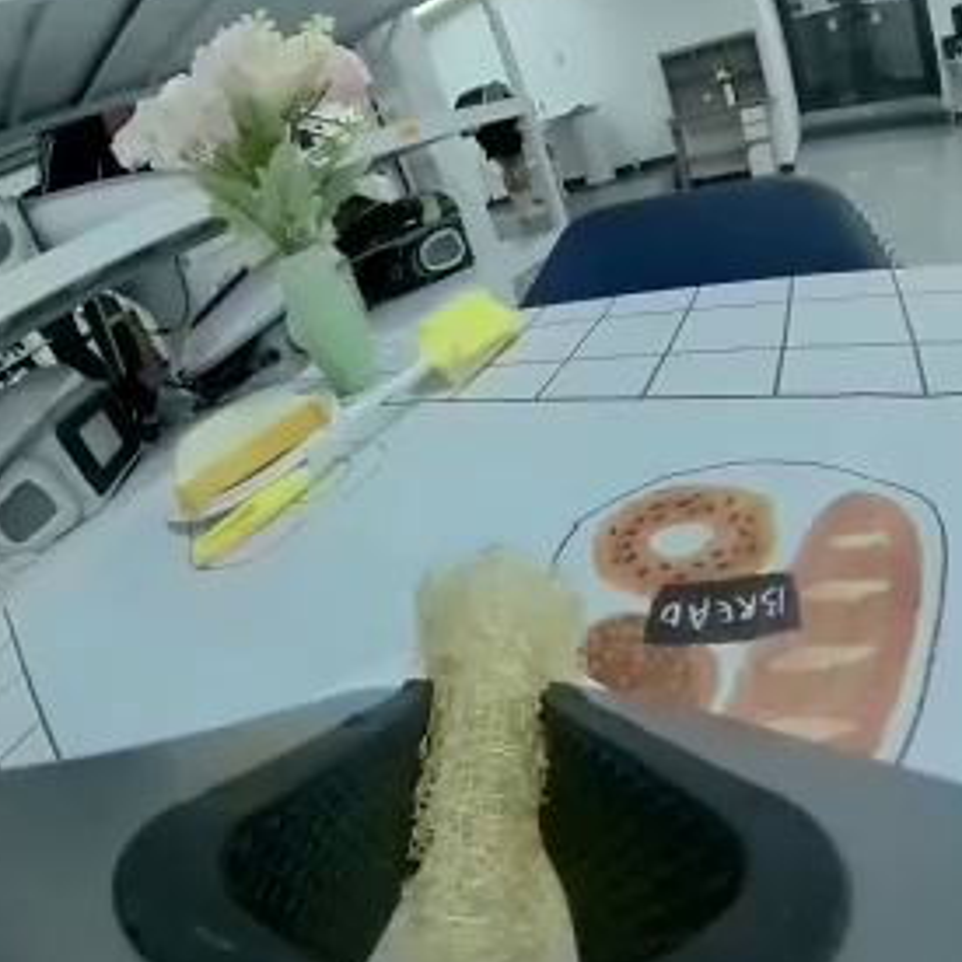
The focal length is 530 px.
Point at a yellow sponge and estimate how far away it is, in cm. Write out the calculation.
Pixel: (253, 432)
Edge pixels: (175, 482), (310, 395)
Apparent span = sqrt((310 - 175)^2 + (482 - 395)^2) = 161 px
Physical span: about 10.7 cm
Depth = focal length * physical span / apparent span = 530 * 10.7 / 161 = 35.2 cm
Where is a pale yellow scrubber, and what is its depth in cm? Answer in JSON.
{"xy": [501, 624], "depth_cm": 10.5}
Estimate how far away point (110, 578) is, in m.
0.32
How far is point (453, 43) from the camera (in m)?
3.98
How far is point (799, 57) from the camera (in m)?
3.59
